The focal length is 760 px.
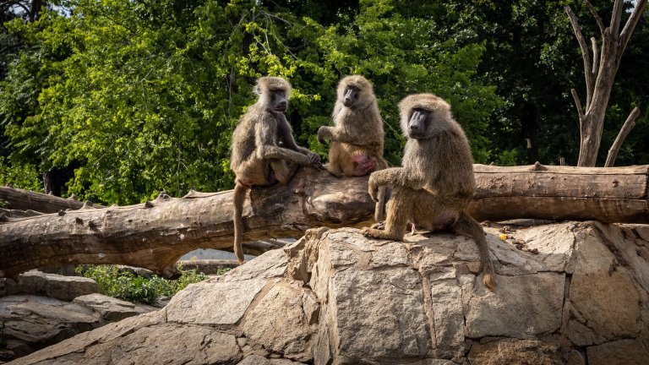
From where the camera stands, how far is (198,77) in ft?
56.1

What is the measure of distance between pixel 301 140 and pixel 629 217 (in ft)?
37.2

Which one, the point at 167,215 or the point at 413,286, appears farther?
the point at 167,215

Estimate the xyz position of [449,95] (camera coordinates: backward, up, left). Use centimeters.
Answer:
(-1680, 191, -277)

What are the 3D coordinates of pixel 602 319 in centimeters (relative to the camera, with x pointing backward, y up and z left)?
(-646, -116, -236)

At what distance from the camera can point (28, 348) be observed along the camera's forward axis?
8539 mm

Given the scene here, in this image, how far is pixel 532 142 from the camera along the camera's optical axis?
2212 cm

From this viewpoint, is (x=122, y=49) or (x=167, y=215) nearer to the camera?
(x=167, y=215)

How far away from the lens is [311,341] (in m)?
6.43

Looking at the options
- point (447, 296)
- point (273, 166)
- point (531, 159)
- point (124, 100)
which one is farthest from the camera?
point (531, 159)

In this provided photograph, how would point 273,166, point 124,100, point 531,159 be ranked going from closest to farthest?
point 273,166, point 124,100, point 531,159

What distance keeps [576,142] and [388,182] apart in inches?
627

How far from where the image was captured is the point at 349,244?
257 inches

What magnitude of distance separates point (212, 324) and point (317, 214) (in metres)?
1.71

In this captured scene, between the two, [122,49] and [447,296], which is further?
[122,49]

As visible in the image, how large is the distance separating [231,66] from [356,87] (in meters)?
8.79

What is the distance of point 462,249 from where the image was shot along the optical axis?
21.5 feet

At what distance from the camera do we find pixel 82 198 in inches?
780

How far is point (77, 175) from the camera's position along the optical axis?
17.6m

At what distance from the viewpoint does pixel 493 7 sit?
71.9 feet

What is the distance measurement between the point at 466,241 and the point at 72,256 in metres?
5.22

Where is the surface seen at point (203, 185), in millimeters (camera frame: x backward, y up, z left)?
(-16312, -63, 2596)

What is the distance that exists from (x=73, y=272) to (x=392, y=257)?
8.02 meters
